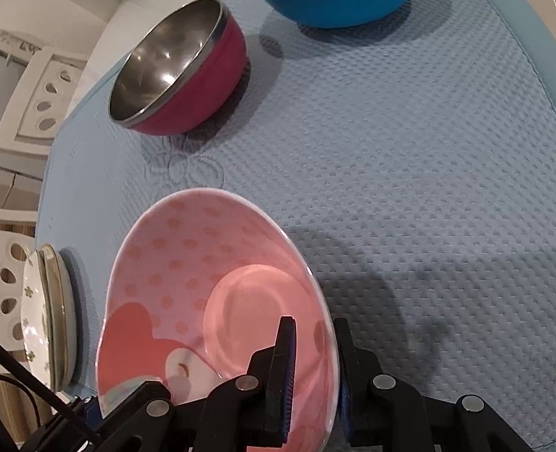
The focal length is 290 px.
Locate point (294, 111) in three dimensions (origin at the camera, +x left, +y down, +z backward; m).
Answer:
(-0.009, -0.075, -0.180)

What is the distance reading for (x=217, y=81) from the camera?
165 millimetres

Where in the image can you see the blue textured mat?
(444, 164)

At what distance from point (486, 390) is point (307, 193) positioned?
0.145 metres

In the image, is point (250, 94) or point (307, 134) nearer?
point (307, 134)

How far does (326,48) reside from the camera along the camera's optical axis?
0.180 meters

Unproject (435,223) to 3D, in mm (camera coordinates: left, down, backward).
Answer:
(-77, -2, -128)

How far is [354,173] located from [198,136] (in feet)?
0.426

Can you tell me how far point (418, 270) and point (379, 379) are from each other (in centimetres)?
7.3

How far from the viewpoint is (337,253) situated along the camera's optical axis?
0.149 m

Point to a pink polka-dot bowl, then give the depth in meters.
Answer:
(209, 276), 0.166 meters

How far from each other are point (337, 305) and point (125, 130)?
289 mm

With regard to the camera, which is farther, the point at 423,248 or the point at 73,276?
the point at 73,276

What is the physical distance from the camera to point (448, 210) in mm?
126

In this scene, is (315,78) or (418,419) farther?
(315,78)

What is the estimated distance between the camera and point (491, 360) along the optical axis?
0.330ft

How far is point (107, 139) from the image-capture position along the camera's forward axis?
305 millimetres

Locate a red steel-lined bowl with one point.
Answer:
(176, 70)

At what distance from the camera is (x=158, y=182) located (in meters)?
0.231

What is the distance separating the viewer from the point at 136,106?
208mm
